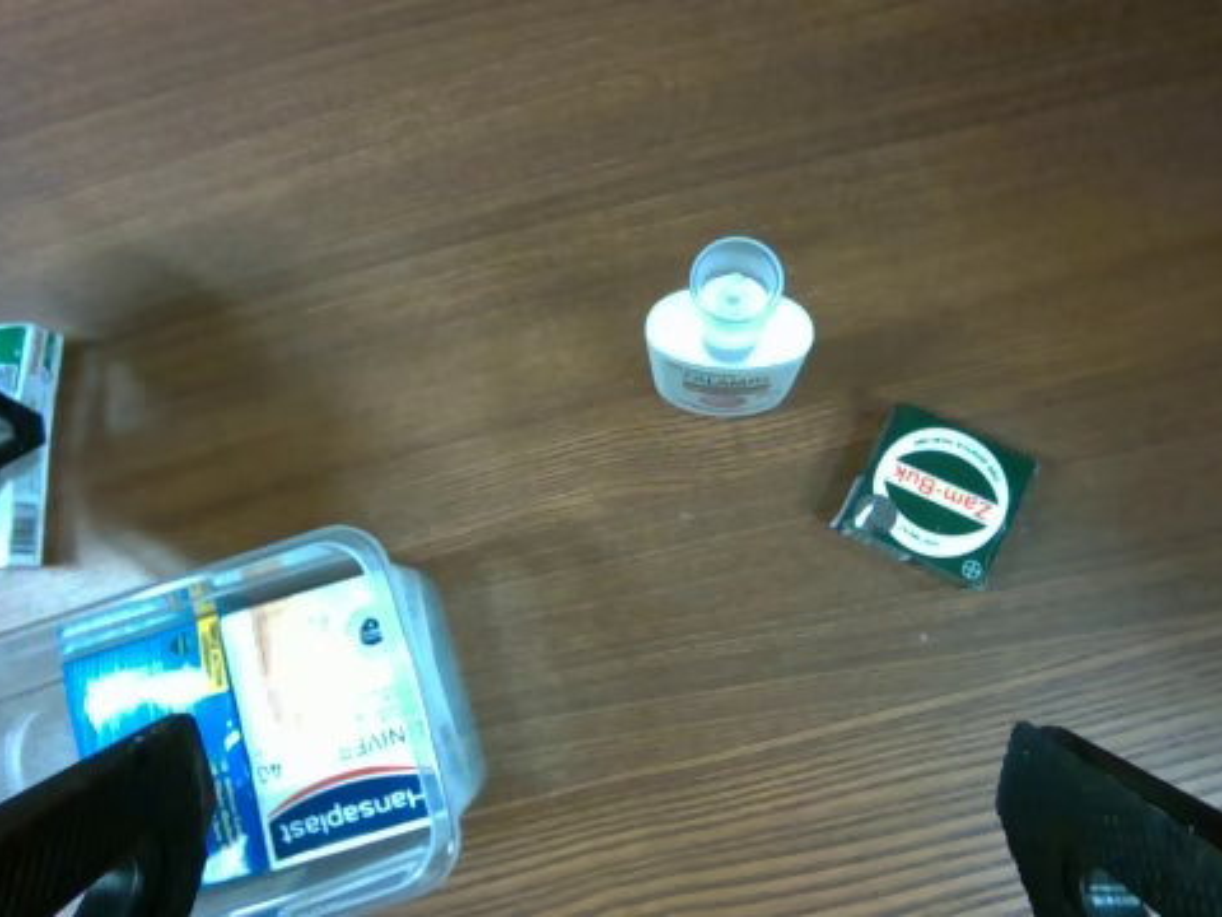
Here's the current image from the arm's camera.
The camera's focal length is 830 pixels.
The estimated width of the dark green square Zam-Buk packet is 62 mm.
The small white-capped bottle is at a depth of 286 mm.
The straight-line distance between the dark green square Zam-Buk packet at (935, 495) and the small white-capped bottle at (726, 329) is 136 mm.
